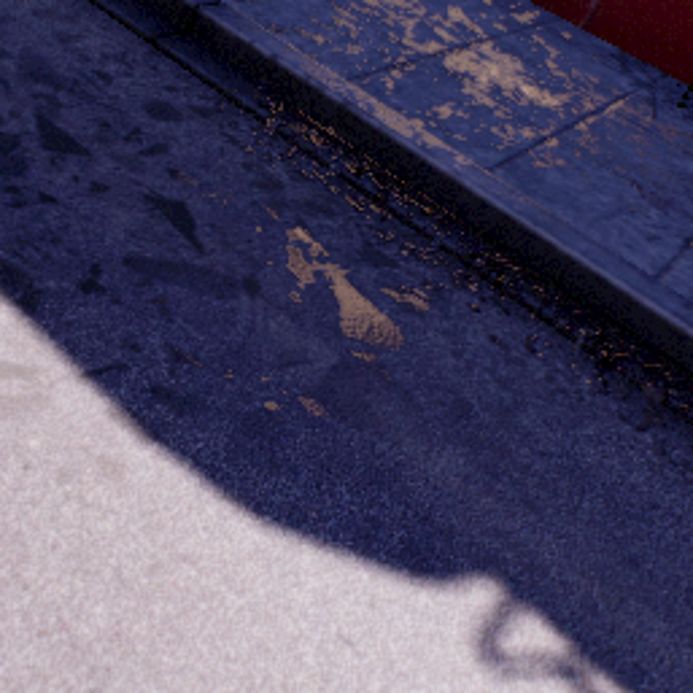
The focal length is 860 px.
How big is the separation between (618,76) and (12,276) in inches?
270

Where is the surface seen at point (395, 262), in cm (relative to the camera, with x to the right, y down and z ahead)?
(25, -53, 527)

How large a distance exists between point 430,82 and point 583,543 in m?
4.05

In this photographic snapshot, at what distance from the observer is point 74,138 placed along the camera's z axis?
16.1ft

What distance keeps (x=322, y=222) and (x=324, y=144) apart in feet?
2.88

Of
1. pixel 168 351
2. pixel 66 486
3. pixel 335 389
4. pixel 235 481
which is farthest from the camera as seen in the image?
pixel 335 389

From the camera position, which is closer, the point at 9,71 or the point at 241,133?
the point at 9,71

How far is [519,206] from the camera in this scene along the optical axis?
19.0ft

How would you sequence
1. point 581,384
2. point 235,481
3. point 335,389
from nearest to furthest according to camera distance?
point 235,481 → point 335,389 → point 581,384

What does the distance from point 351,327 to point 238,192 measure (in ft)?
3.92

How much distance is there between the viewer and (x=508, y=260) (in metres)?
5.67

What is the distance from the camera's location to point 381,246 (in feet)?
17.5

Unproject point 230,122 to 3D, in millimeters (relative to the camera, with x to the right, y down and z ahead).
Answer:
(-818, -1561, 5770)

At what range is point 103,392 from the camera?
11.9 ft

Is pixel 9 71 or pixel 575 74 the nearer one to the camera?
pixel 9 71

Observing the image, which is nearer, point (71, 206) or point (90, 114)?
point (71, 206)

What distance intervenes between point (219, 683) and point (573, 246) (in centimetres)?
366

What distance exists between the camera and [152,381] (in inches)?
149

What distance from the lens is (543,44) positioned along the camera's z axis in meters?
8.73

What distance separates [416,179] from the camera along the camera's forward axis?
594cm

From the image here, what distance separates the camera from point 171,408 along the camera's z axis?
3.73 meters

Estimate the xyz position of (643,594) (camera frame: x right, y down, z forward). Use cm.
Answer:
(122, 102, 411)

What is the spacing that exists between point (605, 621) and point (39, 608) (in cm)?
231
